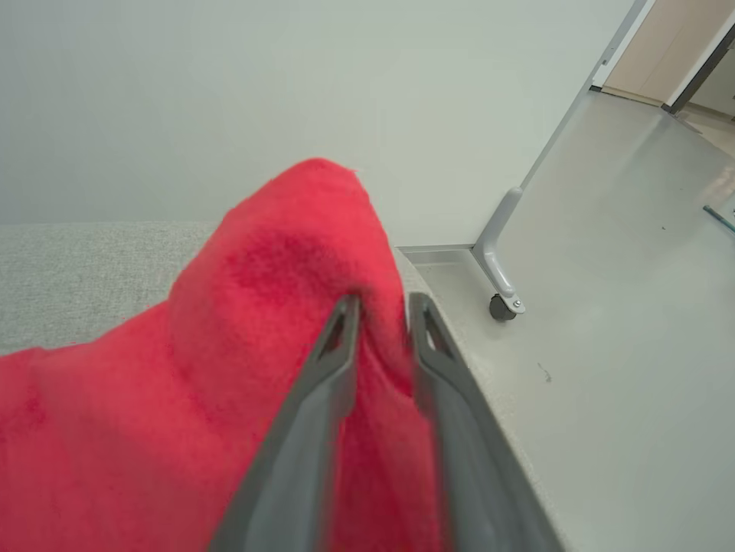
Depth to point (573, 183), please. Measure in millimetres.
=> around 1619 millimeters
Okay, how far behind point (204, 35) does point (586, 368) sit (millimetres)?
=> around 487 millimeters
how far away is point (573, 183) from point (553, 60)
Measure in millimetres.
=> around 1186 millimeters
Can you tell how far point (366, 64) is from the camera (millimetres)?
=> around 509 millimeters
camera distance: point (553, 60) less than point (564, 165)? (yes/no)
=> yes
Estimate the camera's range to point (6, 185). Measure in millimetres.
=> around 470 millimeters
